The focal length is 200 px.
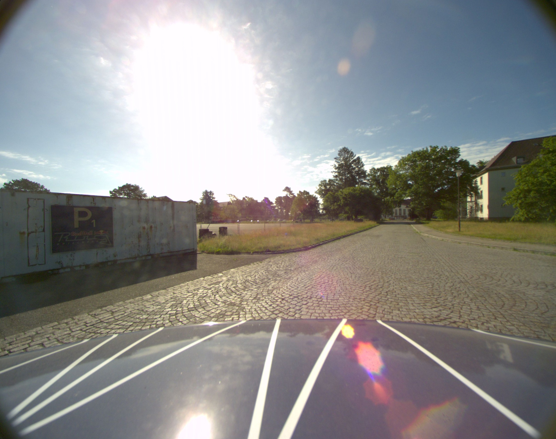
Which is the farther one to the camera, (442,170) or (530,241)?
(442,170)

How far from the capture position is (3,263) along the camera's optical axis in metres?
5.32

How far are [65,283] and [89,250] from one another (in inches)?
52.4

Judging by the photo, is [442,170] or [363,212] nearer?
[442,170]

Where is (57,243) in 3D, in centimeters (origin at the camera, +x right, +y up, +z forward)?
(-691, -68, 608)

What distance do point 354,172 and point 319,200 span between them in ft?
68.7

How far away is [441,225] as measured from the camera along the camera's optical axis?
23.9 metres

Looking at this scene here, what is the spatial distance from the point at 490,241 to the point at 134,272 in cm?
1791

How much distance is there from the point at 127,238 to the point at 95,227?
1.04 metres

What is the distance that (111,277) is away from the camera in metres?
6.20

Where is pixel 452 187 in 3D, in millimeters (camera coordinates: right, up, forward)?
(38133, 7436, 42920)

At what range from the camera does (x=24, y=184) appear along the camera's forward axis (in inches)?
2467

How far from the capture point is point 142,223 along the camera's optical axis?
8104 millimetres

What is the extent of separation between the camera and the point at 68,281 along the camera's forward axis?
5.78 m

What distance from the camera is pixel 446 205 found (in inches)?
1939

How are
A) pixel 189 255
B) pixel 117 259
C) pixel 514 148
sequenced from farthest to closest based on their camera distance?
pixel 514 148 → pixel 189 255 → pixel 117 259

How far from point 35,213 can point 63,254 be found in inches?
54.2

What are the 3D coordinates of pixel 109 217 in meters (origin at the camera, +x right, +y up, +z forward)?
(-6.23, 0.17, 7.17)

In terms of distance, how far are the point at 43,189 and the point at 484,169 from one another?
132m

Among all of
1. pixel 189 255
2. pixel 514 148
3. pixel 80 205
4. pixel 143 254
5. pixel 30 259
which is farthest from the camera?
pixel 514 148

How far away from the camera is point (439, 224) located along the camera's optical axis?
87.6 feet

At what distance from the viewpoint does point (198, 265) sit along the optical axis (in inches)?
301

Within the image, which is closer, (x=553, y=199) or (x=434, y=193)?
(x=553, y=199)
